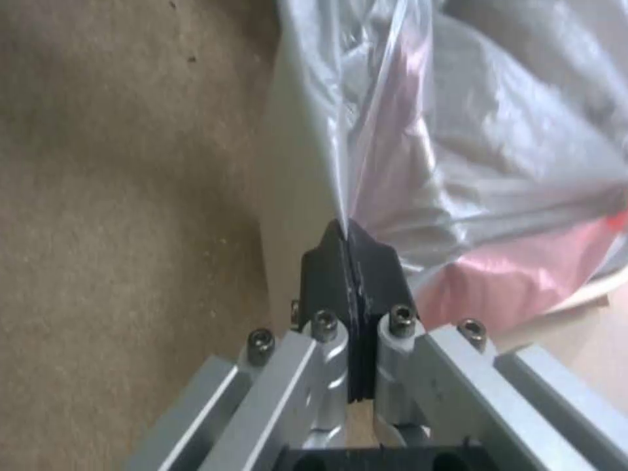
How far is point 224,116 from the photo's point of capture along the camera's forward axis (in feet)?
1.860

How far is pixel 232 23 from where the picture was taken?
62.9cm

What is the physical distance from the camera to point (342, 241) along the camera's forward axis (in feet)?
0.438
